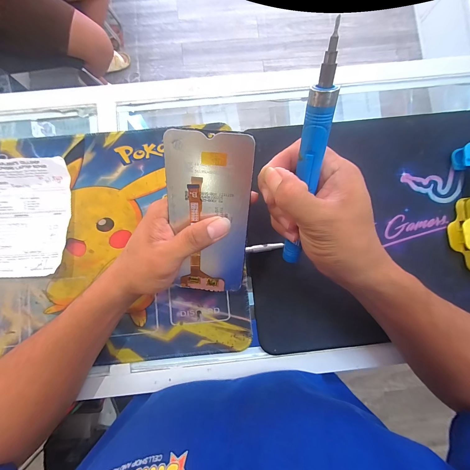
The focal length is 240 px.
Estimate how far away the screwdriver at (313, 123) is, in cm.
19.7
